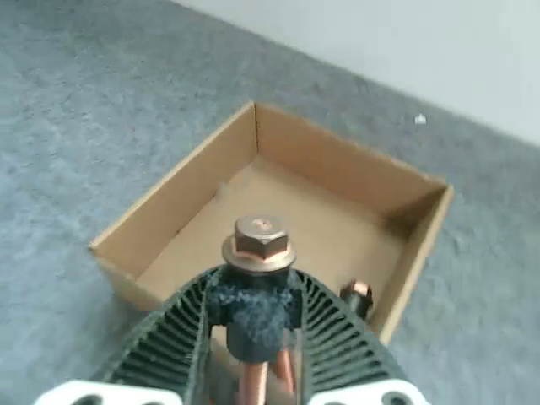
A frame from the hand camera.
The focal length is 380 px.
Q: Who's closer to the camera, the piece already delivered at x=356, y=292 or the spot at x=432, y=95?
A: the piece already delivered at x=356, y=292
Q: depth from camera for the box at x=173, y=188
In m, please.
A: 0.236 metres
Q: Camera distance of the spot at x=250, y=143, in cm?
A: 29.8 centimetres
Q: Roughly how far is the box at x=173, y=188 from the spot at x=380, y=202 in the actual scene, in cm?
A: 14.7 centimetres
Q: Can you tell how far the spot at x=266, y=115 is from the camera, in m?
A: 0.281 metres
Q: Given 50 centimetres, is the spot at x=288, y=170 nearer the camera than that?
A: yes
